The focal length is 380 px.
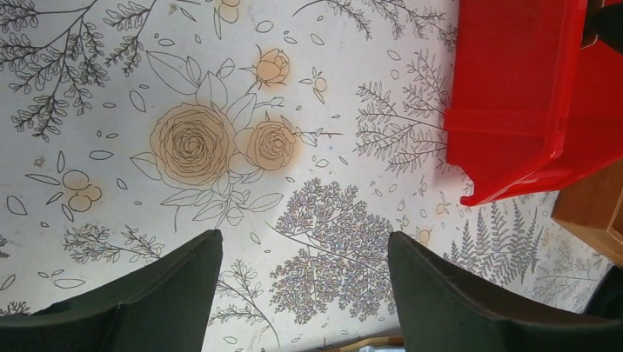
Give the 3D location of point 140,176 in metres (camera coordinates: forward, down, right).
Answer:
(0.168, 0.000, -0.077)

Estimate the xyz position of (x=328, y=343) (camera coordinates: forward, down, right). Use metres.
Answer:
(0.242, 0.111, 0.011)

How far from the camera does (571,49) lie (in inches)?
7.67

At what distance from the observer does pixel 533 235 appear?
1.174 ft

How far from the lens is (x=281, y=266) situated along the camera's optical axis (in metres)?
0.214

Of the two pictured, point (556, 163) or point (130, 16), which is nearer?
point (130, 16)

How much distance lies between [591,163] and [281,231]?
231 mm

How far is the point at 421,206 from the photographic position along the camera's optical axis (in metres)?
0.267

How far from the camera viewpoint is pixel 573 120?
292 millimetres

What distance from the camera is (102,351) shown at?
0.063m

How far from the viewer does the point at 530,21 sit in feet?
0.693

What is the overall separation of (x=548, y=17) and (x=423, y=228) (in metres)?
0.149

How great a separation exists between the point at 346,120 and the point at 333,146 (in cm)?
1.7

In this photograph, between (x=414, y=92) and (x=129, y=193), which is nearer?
(x=129, y=193)

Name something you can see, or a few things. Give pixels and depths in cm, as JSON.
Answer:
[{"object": "bin", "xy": [532, 82], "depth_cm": 21.2}]

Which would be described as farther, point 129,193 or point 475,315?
point 129,193

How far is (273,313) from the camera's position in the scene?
0.216 metres
